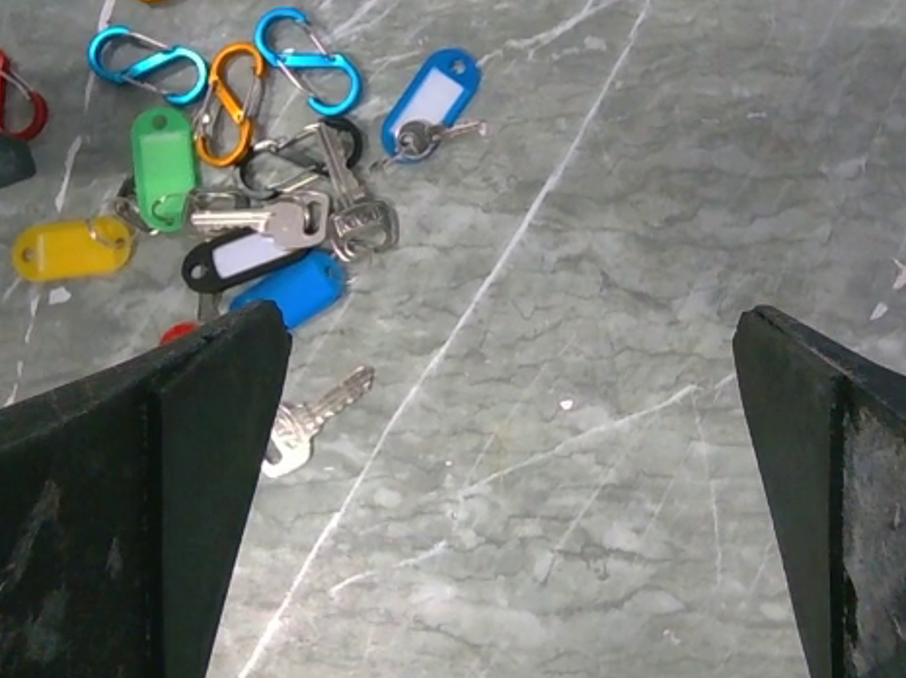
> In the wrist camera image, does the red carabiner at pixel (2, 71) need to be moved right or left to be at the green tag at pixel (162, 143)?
Right
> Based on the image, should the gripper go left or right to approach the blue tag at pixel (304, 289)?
Left
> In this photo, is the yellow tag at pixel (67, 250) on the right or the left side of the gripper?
Left
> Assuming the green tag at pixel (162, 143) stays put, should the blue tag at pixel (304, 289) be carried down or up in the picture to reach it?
Up
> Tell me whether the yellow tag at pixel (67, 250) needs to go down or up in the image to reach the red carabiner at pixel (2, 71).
Up
